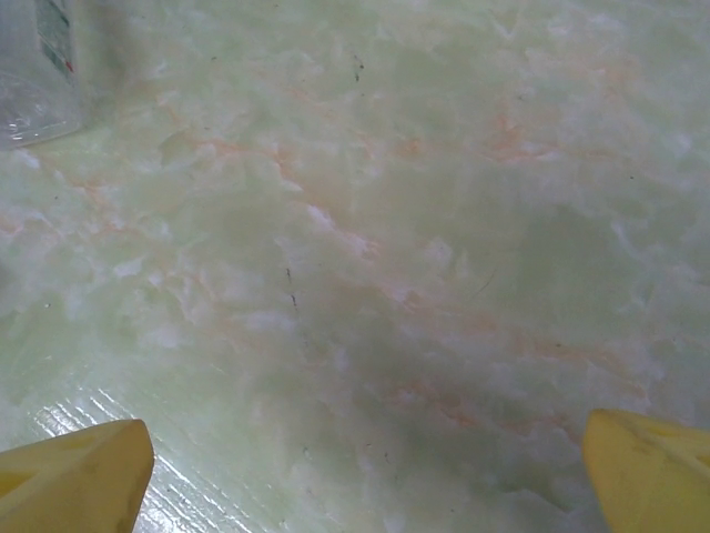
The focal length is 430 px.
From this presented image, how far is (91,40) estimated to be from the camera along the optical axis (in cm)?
23.7

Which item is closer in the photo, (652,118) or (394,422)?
(394,422)

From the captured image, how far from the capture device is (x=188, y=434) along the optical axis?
0.596 ft

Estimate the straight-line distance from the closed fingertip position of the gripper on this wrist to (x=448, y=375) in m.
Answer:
0.10

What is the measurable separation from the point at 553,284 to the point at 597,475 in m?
0.12

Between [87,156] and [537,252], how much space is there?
228 millimetres

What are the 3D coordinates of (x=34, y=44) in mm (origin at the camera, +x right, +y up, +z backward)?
(-140, 96, -186)

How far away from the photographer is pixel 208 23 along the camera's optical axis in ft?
0.79

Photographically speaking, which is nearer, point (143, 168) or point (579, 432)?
point (579, 432)

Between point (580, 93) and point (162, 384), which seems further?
point (580, 93)

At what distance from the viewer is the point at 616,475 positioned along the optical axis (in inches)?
3.24

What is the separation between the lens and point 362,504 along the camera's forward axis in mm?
174

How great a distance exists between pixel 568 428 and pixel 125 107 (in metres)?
0.26

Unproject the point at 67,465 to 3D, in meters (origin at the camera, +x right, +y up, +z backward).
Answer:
(-0.048, -0.033, -0.071)

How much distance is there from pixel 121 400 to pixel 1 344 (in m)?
0.06

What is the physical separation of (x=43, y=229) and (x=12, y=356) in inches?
2.39

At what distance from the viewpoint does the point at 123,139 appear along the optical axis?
0.721 ft

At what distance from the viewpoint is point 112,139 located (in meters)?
0.22

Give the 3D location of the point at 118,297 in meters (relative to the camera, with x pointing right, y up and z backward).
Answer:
(-0.111, -0.014, -0.198)

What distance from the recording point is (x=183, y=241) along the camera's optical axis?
0.671 ft

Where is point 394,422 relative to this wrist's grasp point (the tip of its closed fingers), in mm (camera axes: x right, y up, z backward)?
(14, -29, -90)

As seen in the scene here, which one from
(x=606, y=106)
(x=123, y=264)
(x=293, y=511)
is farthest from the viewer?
(x=606, y=106)

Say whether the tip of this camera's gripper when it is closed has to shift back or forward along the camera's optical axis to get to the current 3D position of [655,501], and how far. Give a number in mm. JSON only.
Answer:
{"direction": "back", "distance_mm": 21}

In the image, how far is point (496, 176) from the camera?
21.3cm

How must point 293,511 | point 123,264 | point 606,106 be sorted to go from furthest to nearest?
point 606,106 → point 123,264 → point 293,511

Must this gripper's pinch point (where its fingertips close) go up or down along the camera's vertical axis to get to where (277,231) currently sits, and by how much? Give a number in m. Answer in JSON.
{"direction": "up", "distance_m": 0.053}

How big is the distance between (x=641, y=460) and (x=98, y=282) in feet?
0.70
